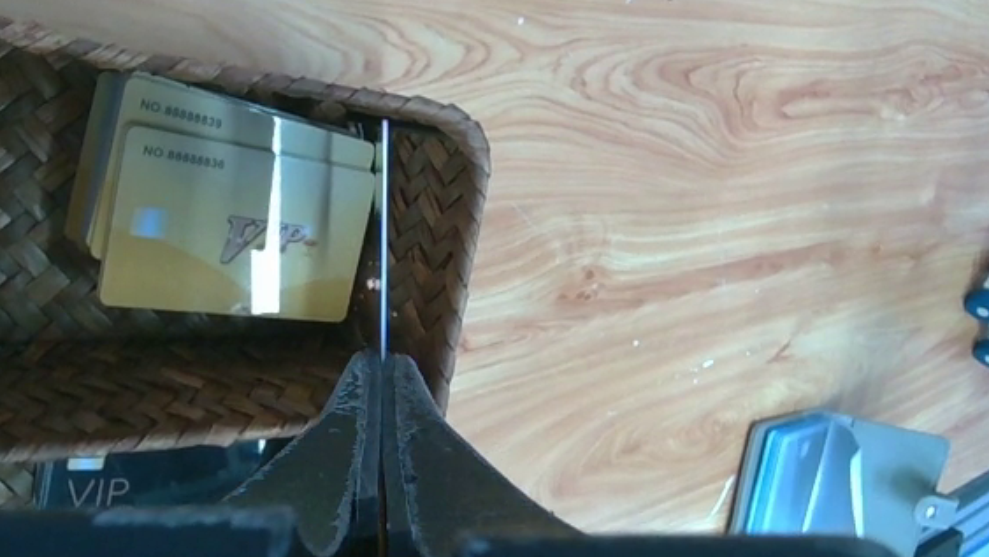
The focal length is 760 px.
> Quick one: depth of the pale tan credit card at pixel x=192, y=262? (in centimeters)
23.6 centimeters
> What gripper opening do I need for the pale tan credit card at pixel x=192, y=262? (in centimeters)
5.3 centimeters
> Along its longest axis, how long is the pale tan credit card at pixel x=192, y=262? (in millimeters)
83 millimeters
